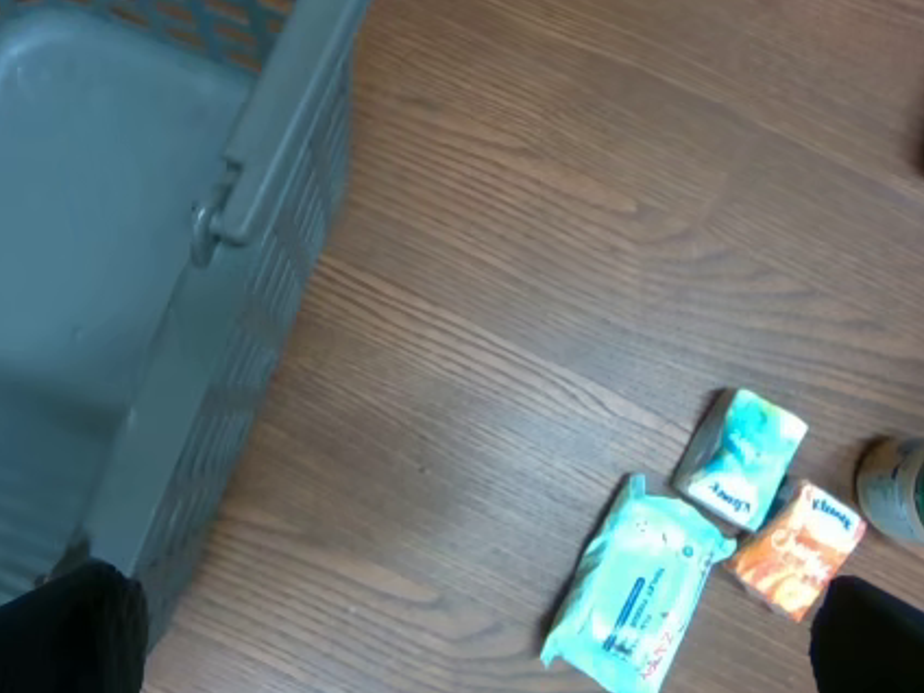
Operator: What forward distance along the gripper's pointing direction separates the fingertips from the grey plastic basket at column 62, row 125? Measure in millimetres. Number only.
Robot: 371
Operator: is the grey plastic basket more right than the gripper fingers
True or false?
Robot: false
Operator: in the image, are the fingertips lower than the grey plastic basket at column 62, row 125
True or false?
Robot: true
